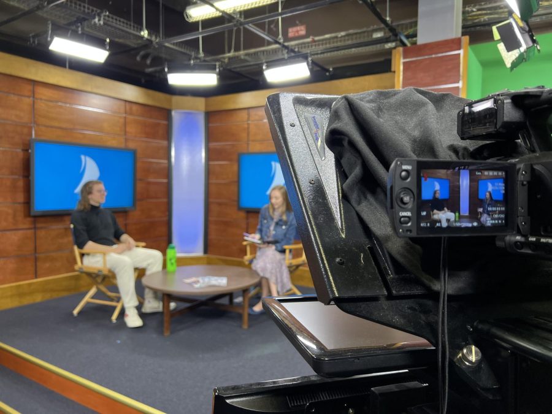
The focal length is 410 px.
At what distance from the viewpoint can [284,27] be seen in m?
5.43

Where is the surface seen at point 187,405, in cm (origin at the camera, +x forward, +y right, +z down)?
(248, -53, 119)

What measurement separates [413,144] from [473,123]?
0.39 ft

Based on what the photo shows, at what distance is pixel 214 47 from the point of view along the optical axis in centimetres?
593

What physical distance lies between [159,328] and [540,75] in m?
4.78

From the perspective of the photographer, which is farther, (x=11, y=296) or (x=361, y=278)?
(x=11, y=296)

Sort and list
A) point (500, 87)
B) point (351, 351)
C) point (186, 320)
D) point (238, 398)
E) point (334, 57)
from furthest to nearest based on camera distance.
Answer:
1. point (334, 57)
2. point (500, 87)
3. point (186, 320)
4. point (238, 398)
5. point (351, 351)

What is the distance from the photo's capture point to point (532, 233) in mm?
609

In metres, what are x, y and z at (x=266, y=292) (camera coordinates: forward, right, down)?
(4.38, -0.10, 0.90)

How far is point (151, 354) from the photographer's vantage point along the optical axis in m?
3.22

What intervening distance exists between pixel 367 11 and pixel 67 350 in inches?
185

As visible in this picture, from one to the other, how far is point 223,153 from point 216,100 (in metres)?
0.81

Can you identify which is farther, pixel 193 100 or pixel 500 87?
pixel 193 100

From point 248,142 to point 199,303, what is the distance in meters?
2.84

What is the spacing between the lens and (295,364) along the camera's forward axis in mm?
3123

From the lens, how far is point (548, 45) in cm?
436

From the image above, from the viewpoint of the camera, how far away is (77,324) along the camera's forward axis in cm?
390

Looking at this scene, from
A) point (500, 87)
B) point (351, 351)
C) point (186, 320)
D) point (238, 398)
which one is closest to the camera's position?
point (351, 351)

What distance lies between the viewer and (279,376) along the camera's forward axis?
2.88 m

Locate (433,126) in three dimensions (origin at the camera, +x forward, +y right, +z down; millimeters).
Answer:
(832, 317, -161)

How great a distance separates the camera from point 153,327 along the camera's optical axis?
12.5ft

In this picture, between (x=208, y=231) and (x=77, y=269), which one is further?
(x=208, y=231)

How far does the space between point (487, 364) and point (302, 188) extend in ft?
1.46
